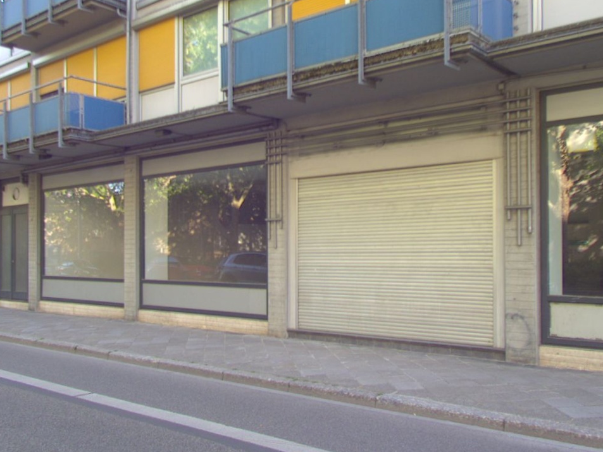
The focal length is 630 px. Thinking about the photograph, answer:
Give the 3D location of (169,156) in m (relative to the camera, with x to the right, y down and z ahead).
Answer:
(-2.63, -1.34, 12.39)

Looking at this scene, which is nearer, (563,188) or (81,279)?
(563,188)

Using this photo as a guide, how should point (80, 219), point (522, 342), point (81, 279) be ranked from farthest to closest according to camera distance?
point (80, 219) → point (81, 279) → point (522, 342)

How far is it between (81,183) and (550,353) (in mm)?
10634

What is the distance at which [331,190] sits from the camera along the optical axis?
32.9ft

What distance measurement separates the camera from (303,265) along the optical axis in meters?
10.3

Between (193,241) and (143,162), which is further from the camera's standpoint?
(193,241)

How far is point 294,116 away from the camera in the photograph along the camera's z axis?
10369mm

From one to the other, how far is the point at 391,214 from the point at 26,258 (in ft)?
34.9

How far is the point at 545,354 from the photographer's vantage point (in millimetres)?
7980

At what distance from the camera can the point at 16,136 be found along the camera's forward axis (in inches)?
522

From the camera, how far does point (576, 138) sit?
26.9ft

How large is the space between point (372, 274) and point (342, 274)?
52 centimetres

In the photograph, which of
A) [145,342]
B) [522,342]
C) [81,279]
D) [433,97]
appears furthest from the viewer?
[81,279]

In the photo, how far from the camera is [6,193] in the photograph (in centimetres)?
1656

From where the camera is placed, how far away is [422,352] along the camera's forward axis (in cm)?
891

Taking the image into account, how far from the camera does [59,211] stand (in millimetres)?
15798

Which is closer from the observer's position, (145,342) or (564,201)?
(564,201)

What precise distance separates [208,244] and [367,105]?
37.4ft

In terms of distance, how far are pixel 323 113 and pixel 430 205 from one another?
2299 mm

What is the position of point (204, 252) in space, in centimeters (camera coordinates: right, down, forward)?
(-309, 83, 1987)

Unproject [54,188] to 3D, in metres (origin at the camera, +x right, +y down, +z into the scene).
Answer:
(-6.09, -0.89, 15.17)

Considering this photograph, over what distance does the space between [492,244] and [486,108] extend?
173 centimetres
